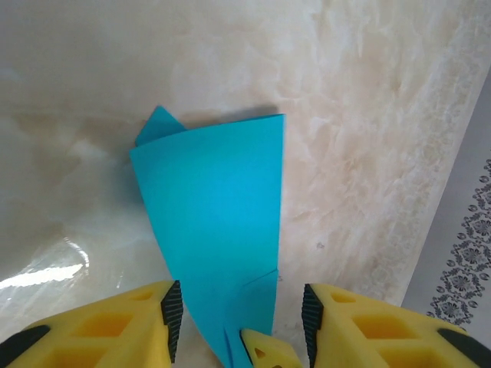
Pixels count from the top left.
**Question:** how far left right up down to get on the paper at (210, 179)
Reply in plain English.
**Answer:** To point right at the paper at (210, 179), I need to shift 1.5 centimetres left and 1.5 centimetres up.

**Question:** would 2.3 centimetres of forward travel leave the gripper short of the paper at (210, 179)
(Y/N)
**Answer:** Y

